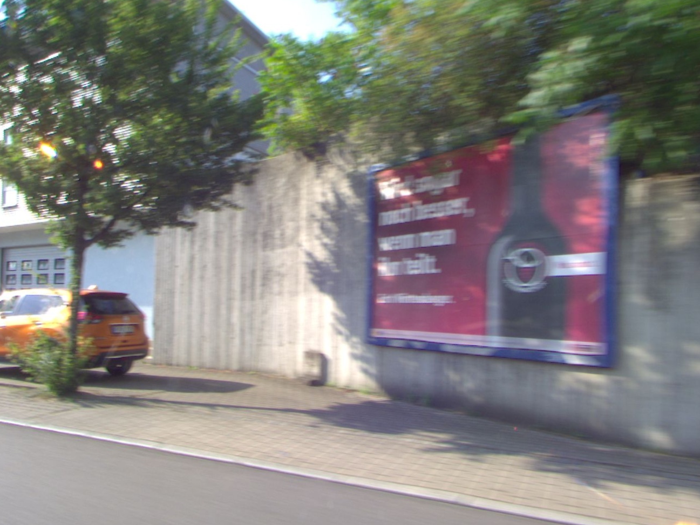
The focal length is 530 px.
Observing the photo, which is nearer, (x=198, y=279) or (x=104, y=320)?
(x=104, y=320)

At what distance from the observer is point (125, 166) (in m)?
8.05

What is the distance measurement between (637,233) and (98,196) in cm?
642

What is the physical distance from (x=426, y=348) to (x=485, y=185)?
2.27m

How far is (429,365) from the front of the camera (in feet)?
24.9

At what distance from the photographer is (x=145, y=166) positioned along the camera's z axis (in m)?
7.58

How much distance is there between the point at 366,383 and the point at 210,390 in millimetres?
2628

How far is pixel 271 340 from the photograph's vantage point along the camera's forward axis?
35.4 ft

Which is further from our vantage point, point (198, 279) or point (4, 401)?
point (198, 279)

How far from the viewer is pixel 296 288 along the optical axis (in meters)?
10.2

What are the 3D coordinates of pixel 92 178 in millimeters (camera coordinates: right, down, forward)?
(-3971, -1249, 7925)

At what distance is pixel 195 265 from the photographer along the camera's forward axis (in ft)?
39.4

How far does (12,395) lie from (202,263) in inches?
203

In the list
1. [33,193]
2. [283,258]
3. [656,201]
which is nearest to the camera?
[656,201]

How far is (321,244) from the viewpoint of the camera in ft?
32.1

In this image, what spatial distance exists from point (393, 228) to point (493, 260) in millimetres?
1878

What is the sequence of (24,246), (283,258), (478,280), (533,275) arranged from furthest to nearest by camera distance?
1. (24,246)
2. (283,258)
3. (478,280)
4. (533,275)

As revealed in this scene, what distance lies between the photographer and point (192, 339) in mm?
11864

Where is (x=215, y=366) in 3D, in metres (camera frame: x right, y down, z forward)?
(-2.99, 2.22, 11.48)

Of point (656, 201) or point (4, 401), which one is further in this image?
point (4, 401)

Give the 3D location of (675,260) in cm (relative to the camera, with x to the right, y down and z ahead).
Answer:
(311, -1, 539)

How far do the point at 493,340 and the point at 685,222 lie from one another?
2369 millimetres

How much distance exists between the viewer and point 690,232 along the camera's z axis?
17.6 ft
